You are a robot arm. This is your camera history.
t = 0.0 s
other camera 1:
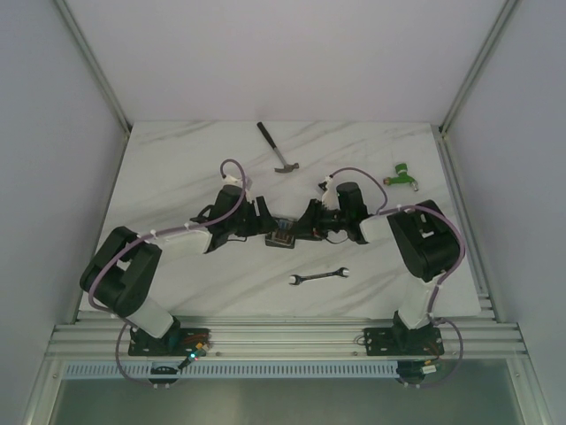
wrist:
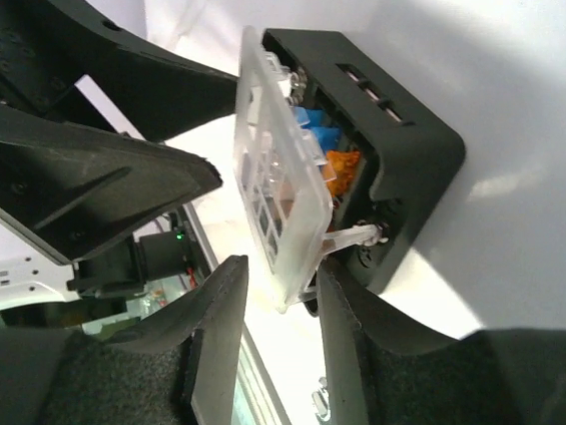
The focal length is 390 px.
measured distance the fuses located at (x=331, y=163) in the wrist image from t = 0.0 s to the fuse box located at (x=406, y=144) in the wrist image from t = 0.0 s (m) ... 0.029
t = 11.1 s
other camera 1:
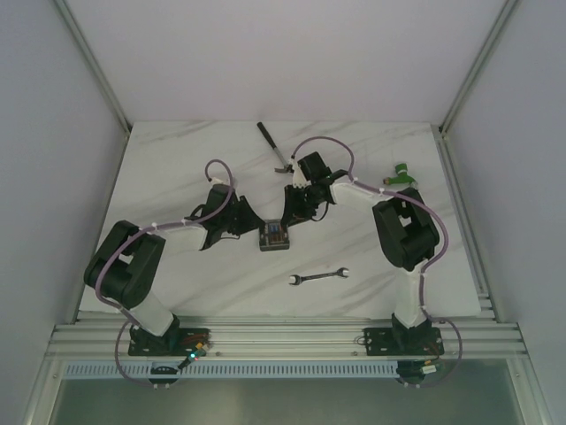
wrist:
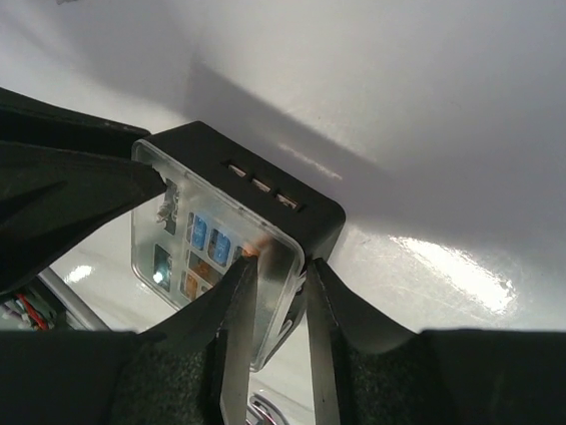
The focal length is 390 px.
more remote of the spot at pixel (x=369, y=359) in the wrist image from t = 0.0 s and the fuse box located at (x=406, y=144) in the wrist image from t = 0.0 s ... fuse box located at (x=406, y=144) in the wrist image from t = 0.0 s
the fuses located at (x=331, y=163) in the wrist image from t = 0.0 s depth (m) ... 0.133
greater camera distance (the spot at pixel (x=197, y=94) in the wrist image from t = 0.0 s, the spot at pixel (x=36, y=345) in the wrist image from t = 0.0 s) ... spot at pixel (x=197, y=94) in the wrist image from t = 0.0 s
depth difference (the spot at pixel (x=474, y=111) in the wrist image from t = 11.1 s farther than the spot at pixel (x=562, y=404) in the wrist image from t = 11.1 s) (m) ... 0.086
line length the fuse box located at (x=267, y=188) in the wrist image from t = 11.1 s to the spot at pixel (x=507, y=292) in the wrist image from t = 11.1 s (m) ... 0.094
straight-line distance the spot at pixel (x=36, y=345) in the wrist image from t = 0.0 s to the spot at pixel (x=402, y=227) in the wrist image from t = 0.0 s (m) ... 0.118
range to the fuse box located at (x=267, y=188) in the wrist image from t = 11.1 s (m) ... 0.156
